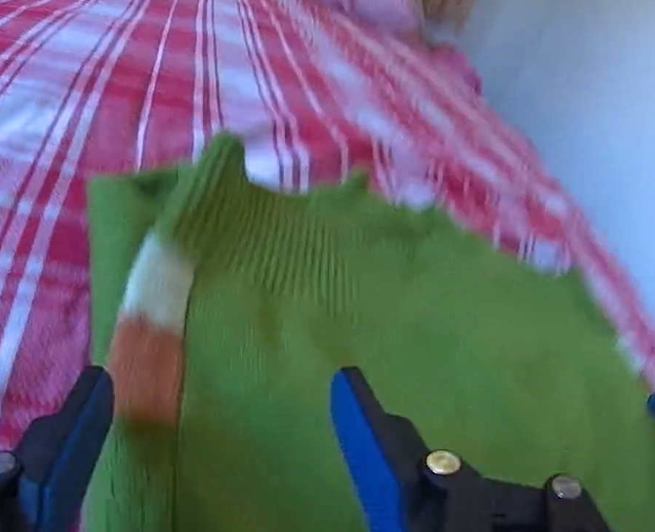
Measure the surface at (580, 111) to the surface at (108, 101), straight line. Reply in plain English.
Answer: roughly 1992 millimetres
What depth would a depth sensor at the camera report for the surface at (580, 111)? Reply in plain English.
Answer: It's about 1677 millimetres away.
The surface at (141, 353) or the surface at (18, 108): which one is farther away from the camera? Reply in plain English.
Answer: I'd go with the surface at (18, 108).
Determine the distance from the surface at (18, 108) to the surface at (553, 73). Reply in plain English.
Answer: It comes to 2213 millimetres.
